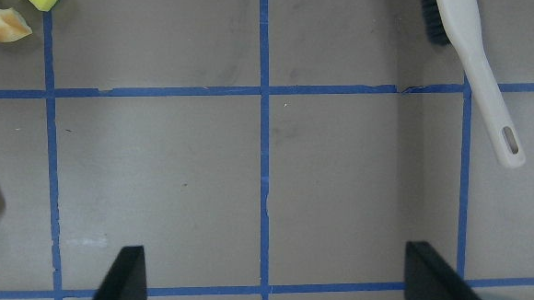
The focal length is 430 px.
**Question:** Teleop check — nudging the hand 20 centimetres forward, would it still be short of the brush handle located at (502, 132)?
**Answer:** Yes

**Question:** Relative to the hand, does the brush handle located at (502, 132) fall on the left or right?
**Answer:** Right

